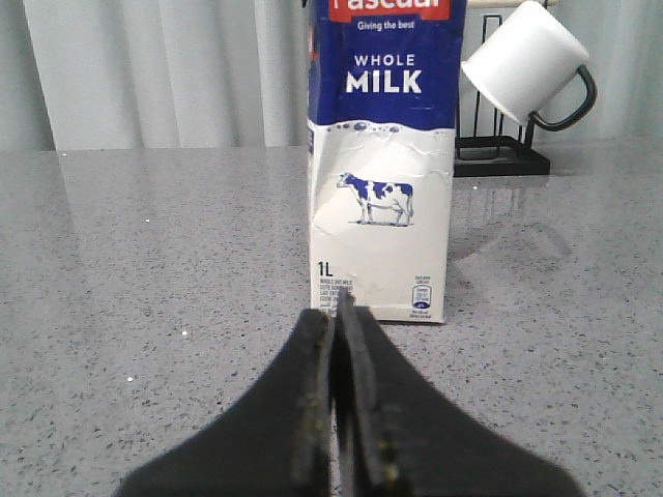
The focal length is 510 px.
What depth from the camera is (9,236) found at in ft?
1.411

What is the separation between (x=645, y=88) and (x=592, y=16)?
0.406 ft

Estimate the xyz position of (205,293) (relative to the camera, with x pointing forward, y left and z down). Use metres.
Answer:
(0.334, 0.083, 0.043)

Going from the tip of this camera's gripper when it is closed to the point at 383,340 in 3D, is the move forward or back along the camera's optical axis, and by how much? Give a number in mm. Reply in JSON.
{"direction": "back", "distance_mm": 22}

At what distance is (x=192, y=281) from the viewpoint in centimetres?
34.9

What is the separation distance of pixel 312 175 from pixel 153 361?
0.127m

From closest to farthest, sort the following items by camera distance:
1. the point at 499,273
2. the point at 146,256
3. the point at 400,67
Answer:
the point at 400,67 < the point at 499,273 < the point at 146,256

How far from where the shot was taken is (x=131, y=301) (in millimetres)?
326

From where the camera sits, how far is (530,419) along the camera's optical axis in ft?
0.734

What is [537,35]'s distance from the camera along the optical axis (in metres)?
0.472

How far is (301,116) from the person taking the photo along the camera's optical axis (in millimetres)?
706

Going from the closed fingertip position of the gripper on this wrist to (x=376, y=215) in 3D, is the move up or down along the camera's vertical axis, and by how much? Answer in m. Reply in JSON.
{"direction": "up", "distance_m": 0.039}

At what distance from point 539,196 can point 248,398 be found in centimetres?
47.0

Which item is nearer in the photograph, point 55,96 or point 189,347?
point 189,347

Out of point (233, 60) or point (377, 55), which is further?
point (233, 60)

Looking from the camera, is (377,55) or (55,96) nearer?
(377,55)

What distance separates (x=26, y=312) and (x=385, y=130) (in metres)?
0.245

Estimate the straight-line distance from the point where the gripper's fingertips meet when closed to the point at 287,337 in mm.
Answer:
171

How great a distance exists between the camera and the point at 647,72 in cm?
66.7

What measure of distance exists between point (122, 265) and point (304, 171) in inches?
10.58

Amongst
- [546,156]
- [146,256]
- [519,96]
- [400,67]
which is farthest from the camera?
[546,156]

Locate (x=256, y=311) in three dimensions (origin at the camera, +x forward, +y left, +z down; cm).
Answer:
(31.0, 4.6, 5.1)

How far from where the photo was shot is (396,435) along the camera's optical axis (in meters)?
0.063

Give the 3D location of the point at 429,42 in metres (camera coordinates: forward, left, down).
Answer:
(0.233, -0.044, -0.084)

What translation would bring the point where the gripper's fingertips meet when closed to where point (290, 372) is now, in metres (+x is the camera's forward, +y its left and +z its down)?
(-0.033, 0.006, -0.010)

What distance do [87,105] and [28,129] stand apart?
0.096m

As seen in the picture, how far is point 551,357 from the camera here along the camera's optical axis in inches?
10.39
